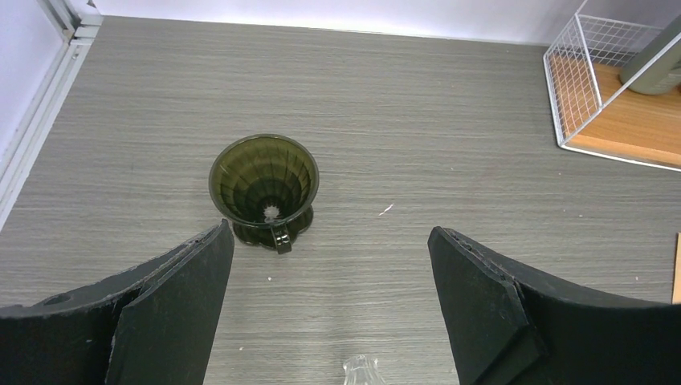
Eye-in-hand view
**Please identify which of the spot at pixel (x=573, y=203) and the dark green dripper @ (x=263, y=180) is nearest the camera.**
The dark green dripper @ (x=263, y=180)

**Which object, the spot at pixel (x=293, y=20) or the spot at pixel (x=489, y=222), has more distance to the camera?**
The spot at pixel (x=293, y=20)

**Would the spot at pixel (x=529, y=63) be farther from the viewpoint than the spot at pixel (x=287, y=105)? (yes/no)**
Yes

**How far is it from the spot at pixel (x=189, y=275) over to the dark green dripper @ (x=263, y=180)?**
Approx. 0.292 m

